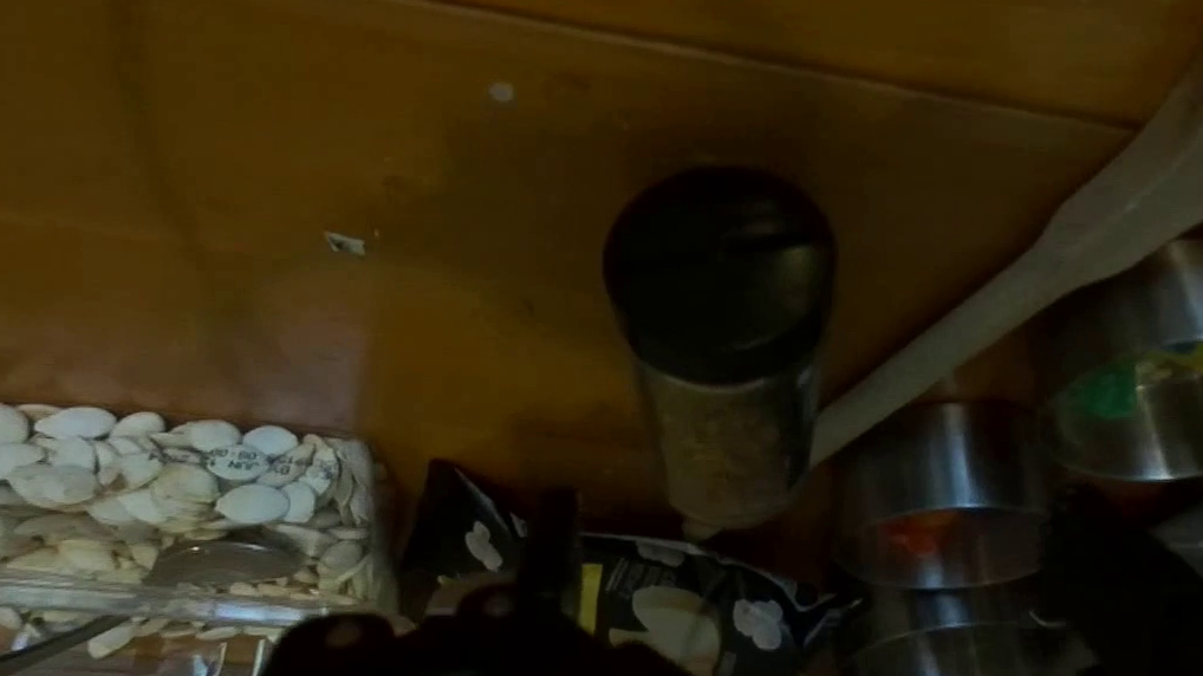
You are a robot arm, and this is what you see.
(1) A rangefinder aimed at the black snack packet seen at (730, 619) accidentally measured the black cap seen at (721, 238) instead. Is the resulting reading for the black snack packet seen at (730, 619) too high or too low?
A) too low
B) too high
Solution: A) too low
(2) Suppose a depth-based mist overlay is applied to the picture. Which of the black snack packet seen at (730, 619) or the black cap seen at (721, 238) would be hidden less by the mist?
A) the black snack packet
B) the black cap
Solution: B) the black cap
